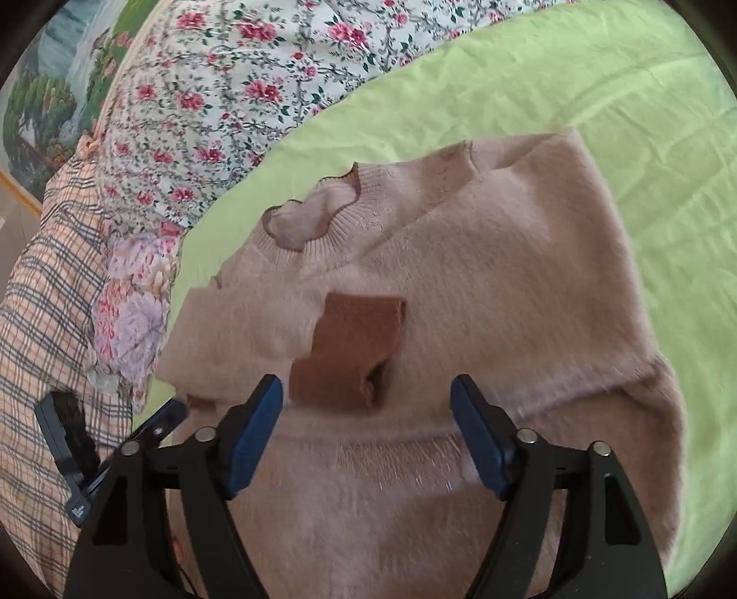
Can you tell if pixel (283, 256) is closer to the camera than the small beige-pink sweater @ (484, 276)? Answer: no
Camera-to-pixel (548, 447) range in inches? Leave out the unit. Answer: 2.5
